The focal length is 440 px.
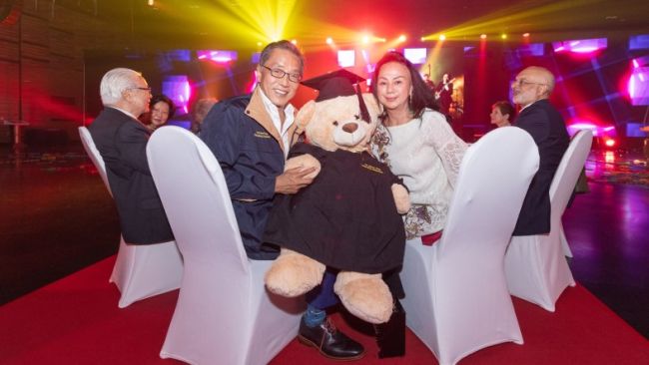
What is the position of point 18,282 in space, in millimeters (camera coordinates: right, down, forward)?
(-2051, 672, 2979)

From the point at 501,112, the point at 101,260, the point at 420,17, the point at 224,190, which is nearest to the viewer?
the point at 224,190

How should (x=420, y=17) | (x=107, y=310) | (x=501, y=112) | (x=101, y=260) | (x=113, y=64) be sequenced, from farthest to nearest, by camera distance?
(x=113, y=64) > (x=420, y=17) > (x=501, y=112) > (x=101, y=260) > (x=107, y=310)

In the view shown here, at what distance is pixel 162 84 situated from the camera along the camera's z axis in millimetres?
14898

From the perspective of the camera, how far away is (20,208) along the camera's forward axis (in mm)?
5285

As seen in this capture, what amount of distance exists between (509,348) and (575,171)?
3.79 ft

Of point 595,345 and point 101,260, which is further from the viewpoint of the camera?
point 101,260

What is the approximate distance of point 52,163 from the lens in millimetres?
10016

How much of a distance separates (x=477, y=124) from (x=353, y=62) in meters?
4.34

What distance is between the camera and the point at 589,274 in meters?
3.18

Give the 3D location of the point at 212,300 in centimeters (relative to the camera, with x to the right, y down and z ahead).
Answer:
(-47, 50, 187)

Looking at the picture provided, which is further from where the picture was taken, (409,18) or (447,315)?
(409,18)

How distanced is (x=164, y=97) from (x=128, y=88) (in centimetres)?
158

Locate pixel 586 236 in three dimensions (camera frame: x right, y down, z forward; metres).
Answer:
(2.51, 0.52, 4.26)

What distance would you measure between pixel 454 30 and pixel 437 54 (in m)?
0.95

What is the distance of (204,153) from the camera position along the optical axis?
5.22 feet

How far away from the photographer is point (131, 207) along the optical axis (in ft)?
8.56

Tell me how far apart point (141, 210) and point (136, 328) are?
2.20 ft

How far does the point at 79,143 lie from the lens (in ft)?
51.0

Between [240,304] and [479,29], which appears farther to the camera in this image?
[479,29]

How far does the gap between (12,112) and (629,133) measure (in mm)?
19142

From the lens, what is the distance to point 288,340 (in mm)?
2107

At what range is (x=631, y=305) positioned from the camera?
8.64 feet
